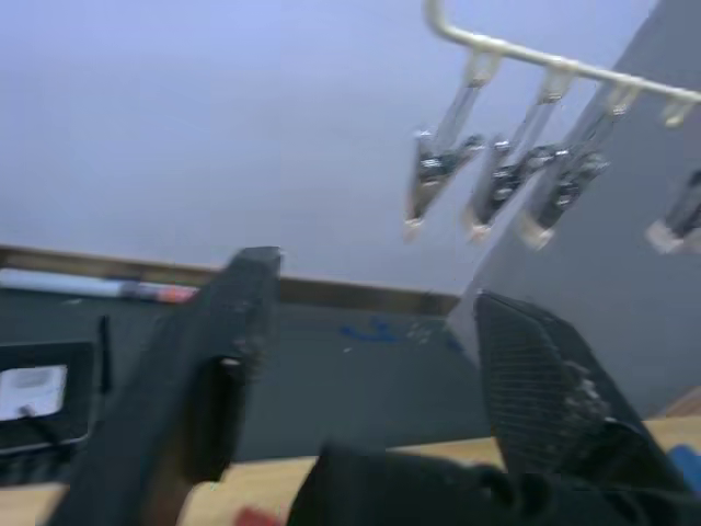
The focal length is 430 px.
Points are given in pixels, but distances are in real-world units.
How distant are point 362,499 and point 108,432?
0.03 metres

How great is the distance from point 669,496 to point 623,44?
41.19 inches

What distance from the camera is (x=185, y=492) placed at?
0.201ft

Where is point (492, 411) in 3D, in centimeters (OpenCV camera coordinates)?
(2.8, 2.9, 8.3)

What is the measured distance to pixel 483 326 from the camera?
0.312ft

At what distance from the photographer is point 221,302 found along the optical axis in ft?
0.23

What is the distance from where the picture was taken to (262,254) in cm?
8.9

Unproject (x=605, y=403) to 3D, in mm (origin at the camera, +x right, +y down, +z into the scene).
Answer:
(37, 21, 62)

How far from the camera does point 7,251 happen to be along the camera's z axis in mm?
910

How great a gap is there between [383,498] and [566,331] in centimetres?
5.3

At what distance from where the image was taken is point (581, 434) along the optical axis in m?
0.06

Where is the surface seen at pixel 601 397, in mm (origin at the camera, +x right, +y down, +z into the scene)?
(37, 20, 64)

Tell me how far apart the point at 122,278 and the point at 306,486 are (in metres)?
1.11

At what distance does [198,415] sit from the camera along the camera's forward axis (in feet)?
0.21

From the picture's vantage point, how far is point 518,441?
0.07 m

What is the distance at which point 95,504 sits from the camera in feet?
0.15

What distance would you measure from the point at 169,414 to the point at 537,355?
0.06 meters

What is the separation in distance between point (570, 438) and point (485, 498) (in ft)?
0.10
